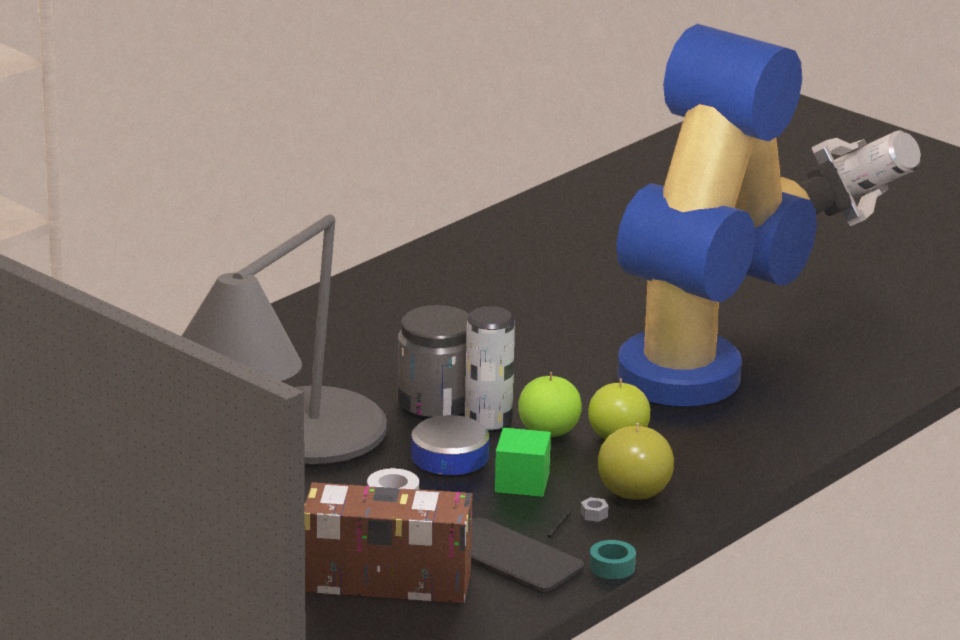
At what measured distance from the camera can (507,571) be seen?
10.636 feet

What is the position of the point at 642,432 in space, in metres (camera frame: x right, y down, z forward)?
(0.174, 0.120, 3.375)

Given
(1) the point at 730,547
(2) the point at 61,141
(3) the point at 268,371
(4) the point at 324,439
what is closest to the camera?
(3) the point at 268,371

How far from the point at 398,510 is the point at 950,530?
2231 millimetres

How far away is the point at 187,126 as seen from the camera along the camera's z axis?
670.1cm

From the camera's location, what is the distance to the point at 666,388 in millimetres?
3576

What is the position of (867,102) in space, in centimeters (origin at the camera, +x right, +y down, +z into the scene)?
(84.7, -47.5, 689.5)

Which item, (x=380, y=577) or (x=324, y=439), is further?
(x=324, y=439)

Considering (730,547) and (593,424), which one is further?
(730,547)

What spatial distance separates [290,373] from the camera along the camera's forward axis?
125.67 inches

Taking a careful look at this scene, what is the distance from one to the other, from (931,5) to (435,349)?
13.645 feet

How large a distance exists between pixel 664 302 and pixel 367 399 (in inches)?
13.89

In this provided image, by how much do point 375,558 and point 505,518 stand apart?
217 millimetres

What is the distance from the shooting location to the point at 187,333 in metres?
3.20

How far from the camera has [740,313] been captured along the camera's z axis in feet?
12.50

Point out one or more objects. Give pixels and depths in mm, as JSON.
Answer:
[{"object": "phone", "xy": [520, 557], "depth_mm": 3267}]

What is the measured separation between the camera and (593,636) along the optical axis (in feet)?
16.12

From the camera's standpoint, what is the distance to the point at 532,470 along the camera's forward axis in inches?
133.25
